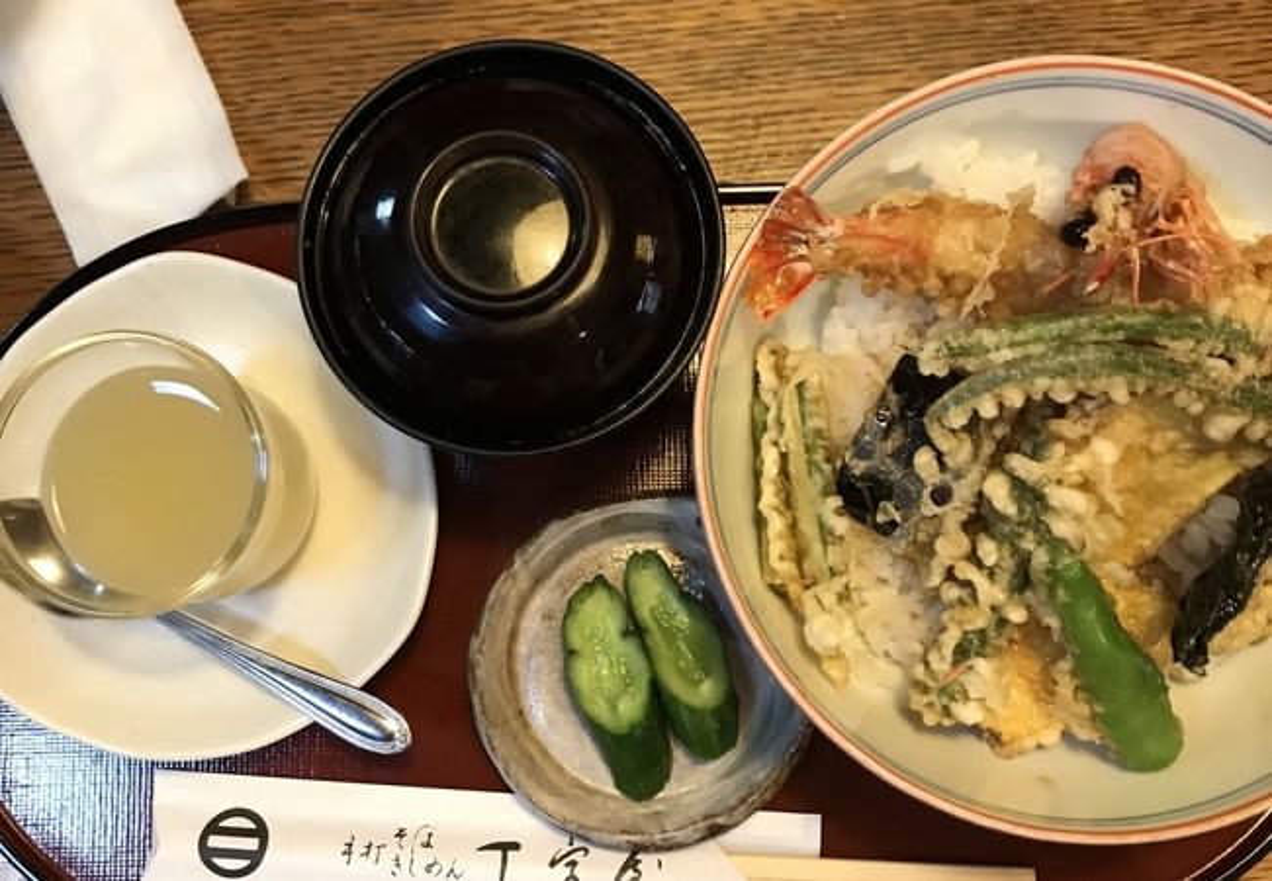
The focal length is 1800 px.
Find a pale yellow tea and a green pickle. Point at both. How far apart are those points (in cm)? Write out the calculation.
Pale yellow tea: pixel (149, 480), depth ~ 49.0 cm
Green pickle: pixel (615, 690), depth ~ 49.8 cm
Gap in the image plane ~ 14.0 cm
Depth gap = 49.8 - 49.0 = 0.8 cm
Total distance = sqrt(gap in the image plane**2 + depth gap**2) = sqrt(14.0**2 + 0.8**2) = 14.0 cm
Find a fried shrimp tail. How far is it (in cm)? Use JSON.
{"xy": [910, 251], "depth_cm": 45.1}
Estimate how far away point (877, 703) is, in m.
0.469
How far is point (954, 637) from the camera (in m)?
0.453
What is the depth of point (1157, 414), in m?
0.446
